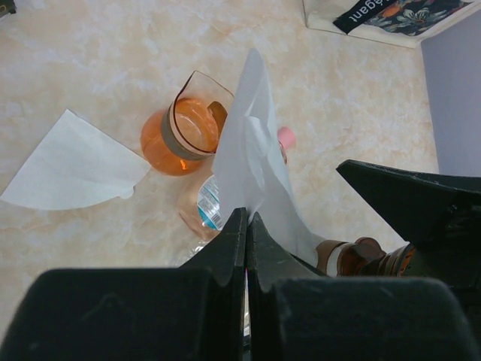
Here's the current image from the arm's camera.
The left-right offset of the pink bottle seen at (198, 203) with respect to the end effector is 2.3 inches left.
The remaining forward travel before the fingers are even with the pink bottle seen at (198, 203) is 4.9 inches.
